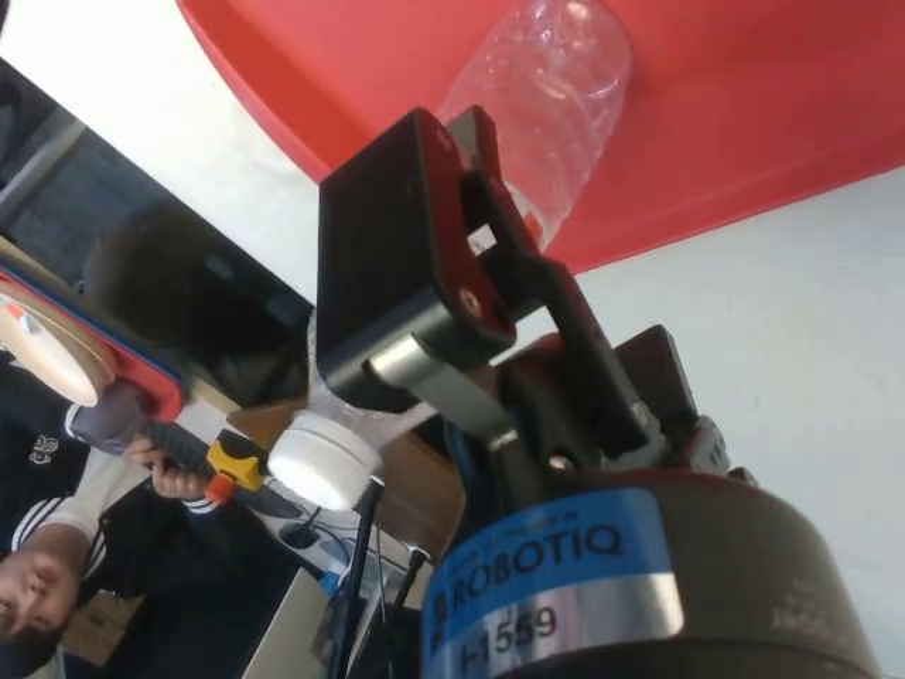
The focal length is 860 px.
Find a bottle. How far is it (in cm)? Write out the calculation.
Position in the image: (559, 98)
Edges: (469, 61), (604, 147)
Apparent size = √((604 − 469)² + (147 − 61)²) = 160 px
Real size ≈ 6.4 cm
Depth = focal length × real size / apparent size = 860 × 6.4 / 160 = 34.4 cm
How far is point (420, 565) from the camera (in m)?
1.380
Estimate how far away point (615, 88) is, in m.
0.356
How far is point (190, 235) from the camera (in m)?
1.830
